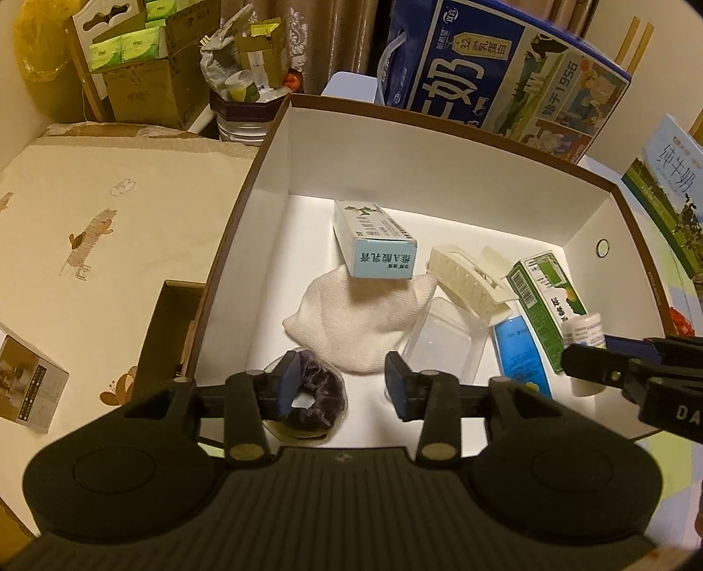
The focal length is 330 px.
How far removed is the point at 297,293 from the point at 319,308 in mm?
47

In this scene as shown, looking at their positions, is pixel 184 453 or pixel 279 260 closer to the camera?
pixel 184 453

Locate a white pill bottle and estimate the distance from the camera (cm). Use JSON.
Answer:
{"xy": [584, 330], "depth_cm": 14.9}

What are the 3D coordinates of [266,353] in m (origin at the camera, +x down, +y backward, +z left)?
(0.058, -0.241, 0.061)

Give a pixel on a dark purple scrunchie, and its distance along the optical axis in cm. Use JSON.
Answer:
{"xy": [317, 395], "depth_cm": 20.0}

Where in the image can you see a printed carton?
[31, 382]

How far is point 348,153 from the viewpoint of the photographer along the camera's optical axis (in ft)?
0.893

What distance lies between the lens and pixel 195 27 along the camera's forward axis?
0.694 m

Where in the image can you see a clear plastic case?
(444, 343)

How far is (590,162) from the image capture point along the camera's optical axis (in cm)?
49.7

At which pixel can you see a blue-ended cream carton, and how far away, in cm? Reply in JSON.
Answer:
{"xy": [374, 239], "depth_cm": 18.9}

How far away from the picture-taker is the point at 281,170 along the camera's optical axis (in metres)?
0.255

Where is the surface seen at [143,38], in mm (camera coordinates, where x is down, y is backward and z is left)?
(-619, -549, 524)

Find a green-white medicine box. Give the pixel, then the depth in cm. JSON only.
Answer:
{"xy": [545, 294], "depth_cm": 26.5}

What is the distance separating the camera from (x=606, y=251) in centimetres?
26.3

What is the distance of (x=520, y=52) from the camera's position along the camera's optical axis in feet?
0.706

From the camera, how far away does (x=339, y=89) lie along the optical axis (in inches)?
18.14

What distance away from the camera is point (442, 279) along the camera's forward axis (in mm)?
279

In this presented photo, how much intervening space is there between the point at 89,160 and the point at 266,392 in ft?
3.445

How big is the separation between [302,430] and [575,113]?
16.49 inches

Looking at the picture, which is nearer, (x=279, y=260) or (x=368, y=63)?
(x=279, y=260)

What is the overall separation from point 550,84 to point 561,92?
0.021 m

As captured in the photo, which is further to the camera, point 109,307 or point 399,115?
point 109,307
